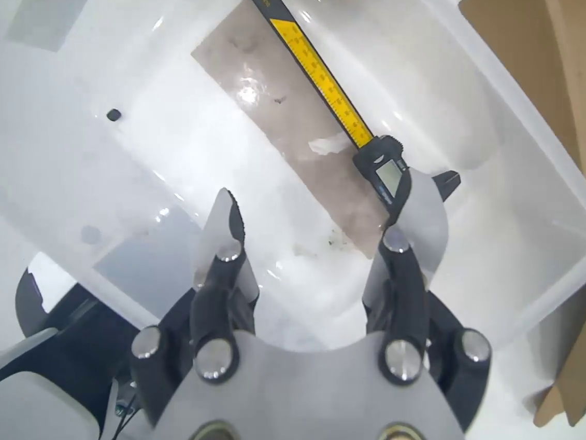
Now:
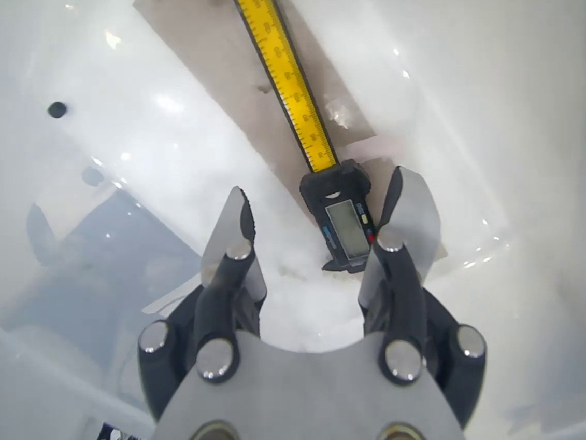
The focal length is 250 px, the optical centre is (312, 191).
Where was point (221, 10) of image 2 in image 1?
[251, 55]
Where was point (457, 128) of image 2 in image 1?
[411, 116]
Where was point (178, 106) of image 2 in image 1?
[217, 119]
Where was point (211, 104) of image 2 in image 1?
[242, 115]
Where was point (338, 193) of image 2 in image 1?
moved
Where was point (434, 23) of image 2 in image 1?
[382, 53]
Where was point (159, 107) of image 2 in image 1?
[204, 121]
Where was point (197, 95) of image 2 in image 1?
[232, 110]
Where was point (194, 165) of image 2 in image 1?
[226, 163]
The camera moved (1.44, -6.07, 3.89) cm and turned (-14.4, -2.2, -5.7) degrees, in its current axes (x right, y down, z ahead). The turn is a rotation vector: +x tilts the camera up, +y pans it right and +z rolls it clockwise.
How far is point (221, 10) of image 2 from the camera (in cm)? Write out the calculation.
Same point in image 1: (251, 55)
Lens distortion: too large to triangulate
Estimated depth ≈ 10.8 cm
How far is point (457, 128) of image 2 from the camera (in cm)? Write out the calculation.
Same point in image 1: (411, 116)
Lens distortion: small
With the camera's turn undone = (411, 116) rotated by (14.4, 2.2, 5.7) degrees = (446, 51)
Disparity in y = 51 - 128 = -77 px
Pixels from centre = 51 - 191 = -140 px
Depth = (focal length × move down - pixels from centre × move ahead) / disparity = (250 × (-6.07) - (-140) × 3.89) / (-77) = (-1517.5 - (-544.6)) / (-77) = -972.9 / (-77) = 12.6 cm
